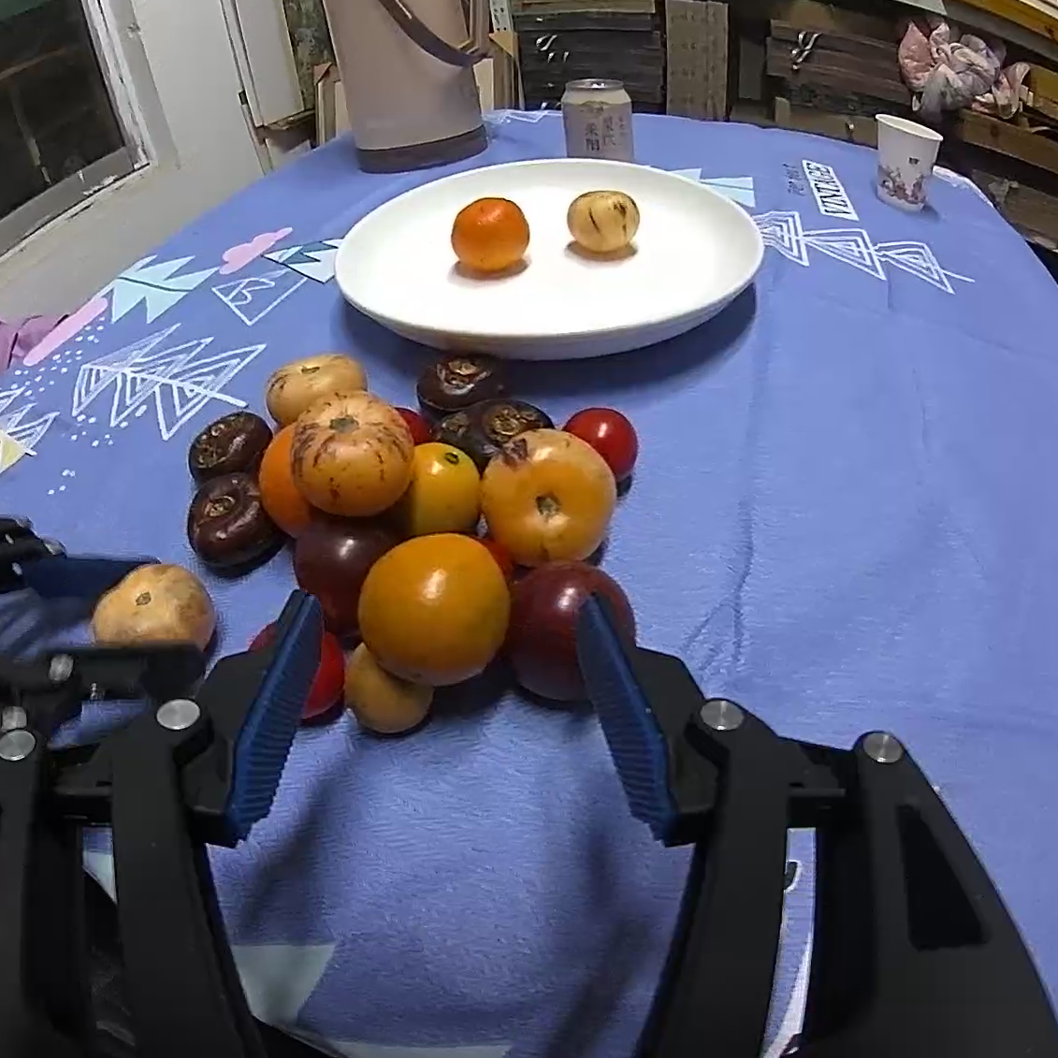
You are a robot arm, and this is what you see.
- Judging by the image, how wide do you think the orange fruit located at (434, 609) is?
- 3.7 centimetres
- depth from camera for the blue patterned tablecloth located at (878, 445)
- 20.1 centimetres
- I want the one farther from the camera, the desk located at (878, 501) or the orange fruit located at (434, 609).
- The desk
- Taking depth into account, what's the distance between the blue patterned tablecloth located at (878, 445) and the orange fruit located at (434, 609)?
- 20.9 centimetres
